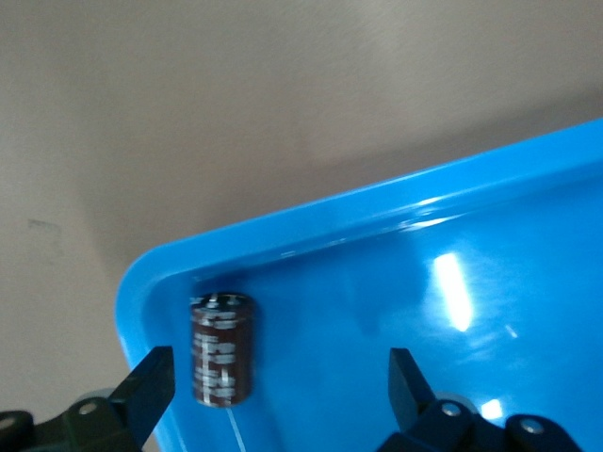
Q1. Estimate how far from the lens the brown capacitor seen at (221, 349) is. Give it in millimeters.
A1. The depth is 158 mm.

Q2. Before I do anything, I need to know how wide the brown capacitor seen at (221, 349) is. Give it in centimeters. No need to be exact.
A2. roughly 3 cm

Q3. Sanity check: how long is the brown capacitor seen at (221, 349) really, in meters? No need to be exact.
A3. I make the brown capacitor seen at (221, 349) about 0.05 m.

